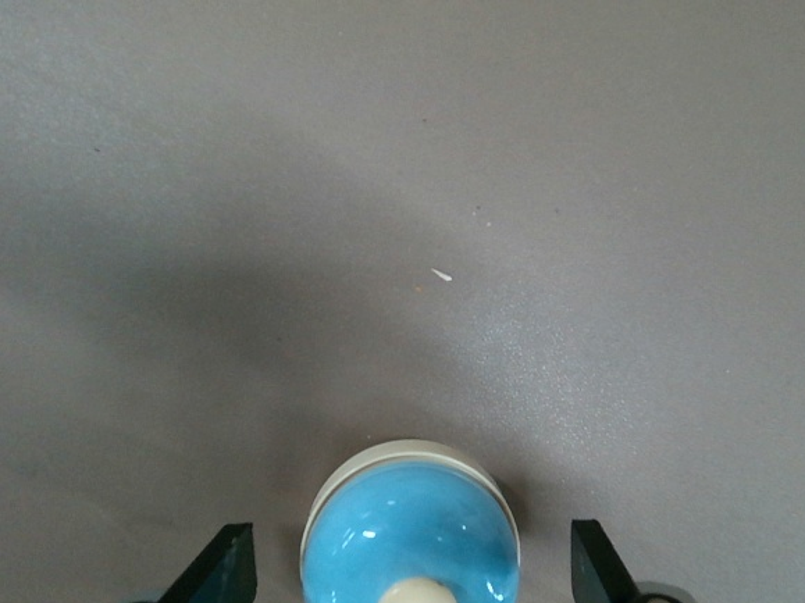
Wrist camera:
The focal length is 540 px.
From fingertips to the pale blue glossy domed bell located at column 412, row 542, what's the distance?
approximately 36mm
